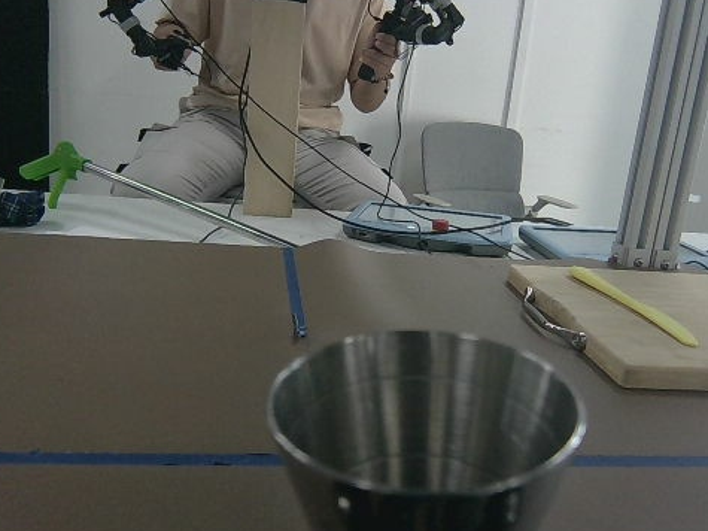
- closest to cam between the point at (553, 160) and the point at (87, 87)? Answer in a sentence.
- I'd say the point at (87, 87).
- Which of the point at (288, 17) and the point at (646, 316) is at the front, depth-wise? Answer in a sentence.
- That's the point at (646, 316).
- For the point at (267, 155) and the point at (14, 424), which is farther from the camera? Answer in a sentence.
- The point at (267, 155), it's more distant.
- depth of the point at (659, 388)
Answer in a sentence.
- The camera is 47 cm from the point at (659, 388).
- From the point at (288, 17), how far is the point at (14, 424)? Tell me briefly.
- Just about 102 cm.
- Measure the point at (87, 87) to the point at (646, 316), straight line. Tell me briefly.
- Roughly 224 cm in a straight line.
